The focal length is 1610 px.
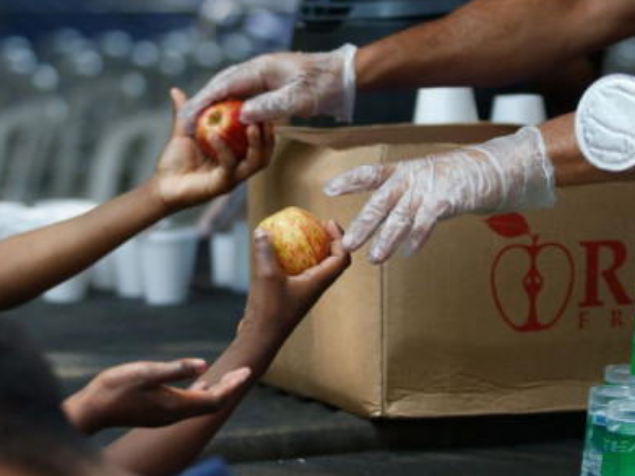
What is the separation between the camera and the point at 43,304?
4.28m

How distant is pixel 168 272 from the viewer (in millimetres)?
4227

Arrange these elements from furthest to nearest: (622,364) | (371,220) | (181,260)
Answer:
(181,260)
(622,364)
(371,220)

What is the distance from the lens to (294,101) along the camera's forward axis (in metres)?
2.80

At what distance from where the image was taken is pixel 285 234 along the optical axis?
226 centimetres

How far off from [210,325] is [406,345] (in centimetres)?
119

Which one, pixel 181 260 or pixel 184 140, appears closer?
pixel 184 140

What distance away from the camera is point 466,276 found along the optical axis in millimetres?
2840

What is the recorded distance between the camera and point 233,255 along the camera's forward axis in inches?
174

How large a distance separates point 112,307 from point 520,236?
165 cm

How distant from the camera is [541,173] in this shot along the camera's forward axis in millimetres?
2379

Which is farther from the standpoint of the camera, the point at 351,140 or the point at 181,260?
the point at 181,260

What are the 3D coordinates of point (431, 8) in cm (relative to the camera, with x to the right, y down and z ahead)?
(25, -50, 356)

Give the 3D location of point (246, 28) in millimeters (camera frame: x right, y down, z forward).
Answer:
(-351, -1027, 7908)

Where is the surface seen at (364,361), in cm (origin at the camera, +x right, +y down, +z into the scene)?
(8, 22, 283)

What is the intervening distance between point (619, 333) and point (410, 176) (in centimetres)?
76

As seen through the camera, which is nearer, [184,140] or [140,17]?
[184,140]

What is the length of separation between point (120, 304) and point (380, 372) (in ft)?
5.23

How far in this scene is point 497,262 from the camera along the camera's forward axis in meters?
2.85

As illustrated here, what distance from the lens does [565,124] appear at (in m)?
2.40

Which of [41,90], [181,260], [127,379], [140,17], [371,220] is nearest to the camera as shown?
[127,379]

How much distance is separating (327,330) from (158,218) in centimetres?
49

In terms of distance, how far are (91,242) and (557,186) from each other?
73 centimetres
